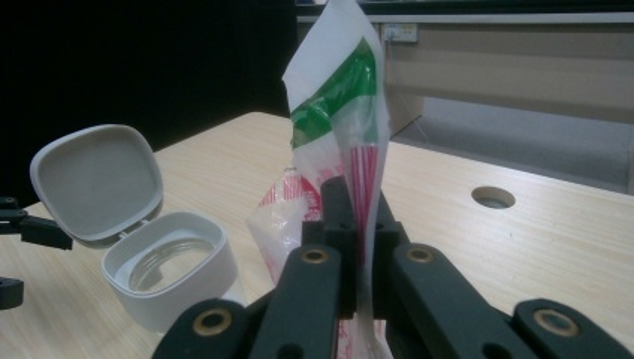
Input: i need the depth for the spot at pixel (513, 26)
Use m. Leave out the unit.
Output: 1.287
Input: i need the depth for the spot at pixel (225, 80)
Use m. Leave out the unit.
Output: 1.073
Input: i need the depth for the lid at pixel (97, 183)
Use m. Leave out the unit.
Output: 0.227
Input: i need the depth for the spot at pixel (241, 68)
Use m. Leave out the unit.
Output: 1.130
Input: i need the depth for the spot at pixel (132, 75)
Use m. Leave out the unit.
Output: 0.823
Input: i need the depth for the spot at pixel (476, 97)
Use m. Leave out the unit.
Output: 1.510
